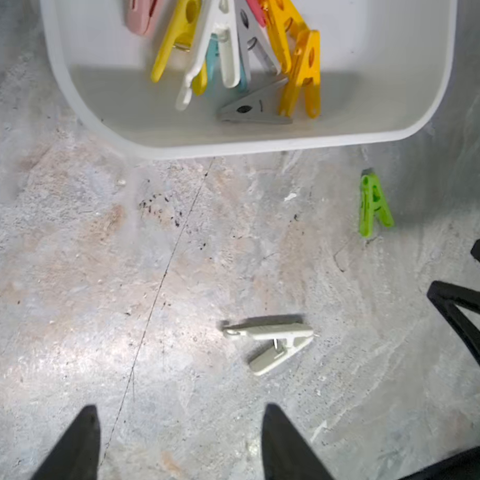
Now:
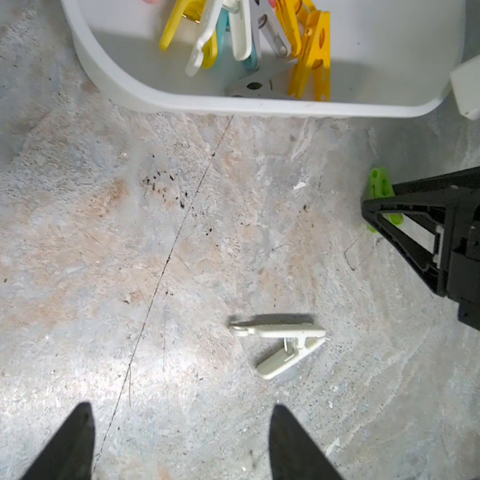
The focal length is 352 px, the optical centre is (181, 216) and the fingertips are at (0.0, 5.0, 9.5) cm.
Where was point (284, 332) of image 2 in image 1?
[273, 334]
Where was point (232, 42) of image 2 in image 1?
[221, 68]
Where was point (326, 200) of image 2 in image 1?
[317, 208]
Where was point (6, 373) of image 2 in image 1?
[24, 381]
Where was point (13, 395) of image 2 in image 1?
[32, 398]
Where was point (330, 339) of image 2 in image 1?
[319, 335]
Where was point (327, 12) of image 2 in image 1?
[317, 31]
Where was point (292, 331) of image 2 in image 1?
[281, 332]
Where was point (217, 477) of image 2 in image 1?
[213, 458]
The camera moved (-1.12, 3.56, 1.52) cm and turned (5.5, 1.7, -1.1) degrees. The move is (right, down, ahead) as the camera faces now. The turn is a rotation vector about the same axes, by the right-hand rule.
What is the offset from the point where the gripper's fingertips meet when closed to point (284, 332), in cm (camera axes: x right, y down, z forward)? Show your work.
Same point in image 1: (273, 334)
Lens distortion: small
With the camera's turn undone = (273, 334) rotated by (-5.5, -1.7, 1.1) degrees = (263, 374)
Shift in y = 374 - 332 = 42 px
Pixels from centre = 374 - 216 = 158 px
Depth = (focal length * move down - pixels from centre * move ahead) / shift = (352 * 3.56 - 158 * 1.52) / 42 = (1253.12 - 240.16) / 42 = 1012.96 / 42 = 24.1 cm
Right of the camera: about 7.0 cm
Down from the camera: about 7.4 cm
From the fingertips = (right, down, depth) - fingertips = (7.0, 7.4, 24.1) - (0.0, 5.0, 9.5) = (7.0, 2.4, 14.6) cm
Between the fingers? no
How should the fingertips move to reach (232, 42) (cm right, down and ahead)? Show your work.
Same point in image 1: (221, 68)
Lens distortion: small
With the camera's turn undone = (221, 68) rotated by (-5.5, -1.7, 1.1) degrees = (212, 107)
Shift in y = 107 - 42 = 65 px
Pixels from centre = 107 - 216 = -109 px
Depth = (focal length * move down - pixels from centre * move ahead) / shift = (352 * 3.56 - (-109) * 1.52) / 65 = (1253.12 - (-165.68)) / 65 = 1418.8 / 65 = 21.8 cm
Right of the camera: about 3.2 cm
Down from the camera: about -10.1 cm
From the fingertips = (right, down, depth) - fingertips = (3.2, -10.1, 21.8) - (0.0, 5.0, 9.5) = (3.2, -15.1, 12.3) cm
Between the fingers? no
